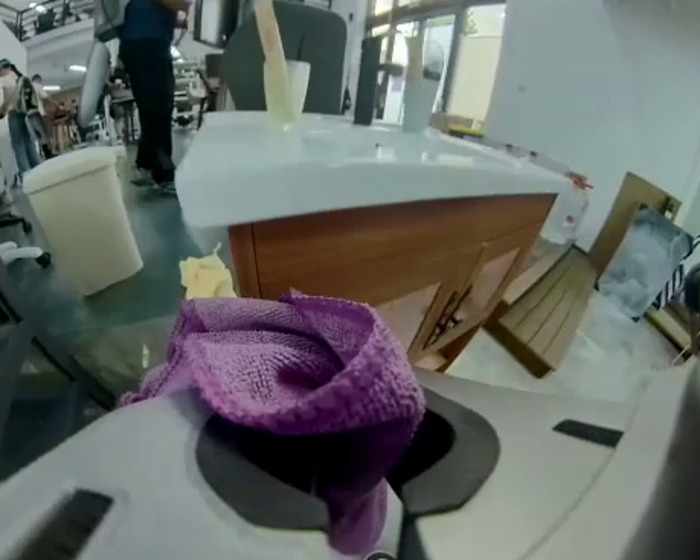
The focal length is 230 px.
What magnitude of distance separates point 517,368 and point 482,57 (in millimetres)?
3677

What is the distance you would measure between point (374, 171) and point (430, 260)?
0.140 meters

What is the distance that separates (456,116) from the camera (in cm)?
249.3

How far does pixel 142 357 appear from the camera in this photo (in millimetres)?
433

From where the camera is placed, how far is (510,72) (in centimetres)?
169.5

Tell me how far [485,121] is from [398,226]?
316.7cm

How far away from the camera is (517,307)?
3.440 feet

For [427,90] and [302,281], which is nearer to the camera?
[302,281]

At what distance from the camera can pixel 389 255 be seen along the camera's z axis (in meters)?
0.185

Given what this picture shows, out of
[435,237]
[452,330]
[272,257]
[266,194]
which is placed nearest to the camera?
[266,194]

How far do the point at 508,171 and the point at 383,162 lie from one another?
0.158 m

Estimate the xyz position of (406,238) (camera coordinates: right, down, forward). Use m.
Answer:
(0.046, -0.032, 0.182)

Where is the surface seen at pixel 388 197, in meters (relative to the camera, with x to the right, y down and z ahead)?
(0.022, -0.046, 0.124)

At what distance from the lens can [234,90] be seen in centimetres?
51.3

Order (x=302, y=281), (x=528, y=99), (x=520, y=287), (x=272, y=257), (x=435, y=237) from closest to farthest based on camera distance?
(x=272, y=257), (x=302, y=281), (x=435, y=237), (x=520, y=287), (x=528, y=99)

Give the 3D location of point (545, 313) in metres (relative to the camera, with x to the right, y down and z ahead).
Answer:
(1.017, 0.203, 1.033)

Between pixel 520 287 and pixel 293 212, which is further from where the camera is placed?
pixel 520 287

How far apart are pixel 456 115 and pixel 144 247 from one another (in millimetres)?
3662

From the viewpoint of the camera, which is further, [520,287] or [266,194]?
[520,287]

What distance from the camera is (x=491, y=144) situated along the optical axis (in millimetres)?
2241

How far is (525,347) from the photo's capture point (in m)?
0.882

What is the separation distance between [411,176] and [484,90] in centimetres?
368.7

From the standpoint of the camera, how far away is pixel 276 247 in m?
0.125
